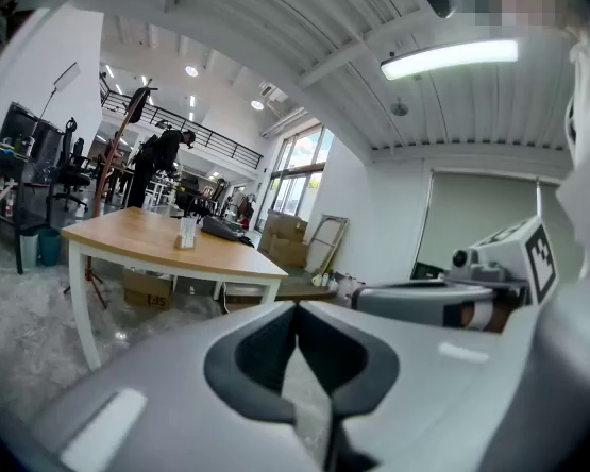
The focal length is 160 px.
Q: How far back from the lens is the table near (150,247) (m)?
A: 0.53
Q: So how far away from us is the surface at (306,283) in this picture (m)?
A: 2.54
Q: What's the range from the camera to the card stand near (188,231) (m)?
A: 0.70
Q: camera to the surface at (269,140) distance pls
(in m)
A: 6.50
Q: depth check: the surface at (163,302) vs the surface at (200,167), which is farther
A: surface at (200,167)
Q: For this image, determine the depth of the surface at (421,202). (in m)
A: 2.08
